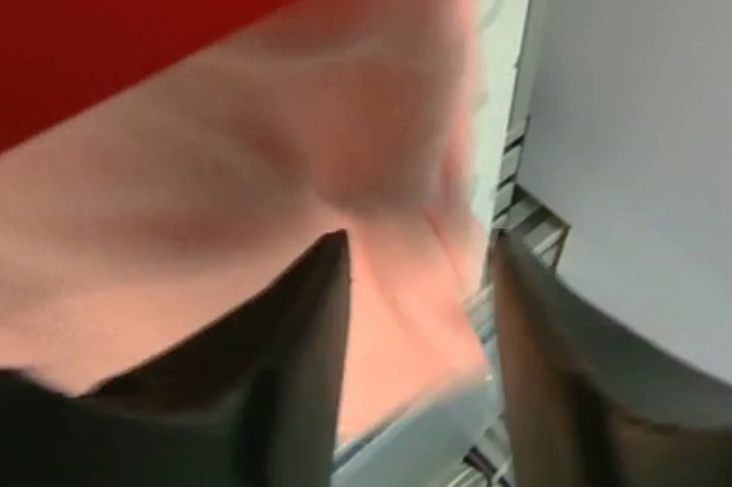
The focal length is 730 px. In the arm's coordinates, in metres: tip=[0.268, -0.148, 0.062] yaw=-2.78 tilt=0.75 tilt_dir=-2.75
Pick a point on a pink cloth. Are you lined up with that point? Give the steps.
Pink cloth: at (62, 263)
Spot straight below the gripper: (346, 181)
Offset right in the image ~ -0.055 m
Offset up in the image ~ 0.001 m
Image right, in the arm's axes = (cos(yaw), sin(yaw)) = (cos(-2.78), sin(-2.78)) = (-0.935, -0.354)
Image up, in the arm's axes = (-sin(yaw), cos(yaw)) = (0.354, -0.935)
Move = offset right * image right + offset up * image up = -0.055 * (-0.935, -0.354) + 0.001 * (0.354, -0.935) = (0.052, 0.019) m
Goal = tip + move = (0.268, -0.148) + (0.052, 0.019) = (0.320, -0.129) m
Distance to move = sqrt(0.052**2 + 0.019**2) = 0.055 m
Lined up (within 0.02 m)? 0.055 >= 0.02, so no
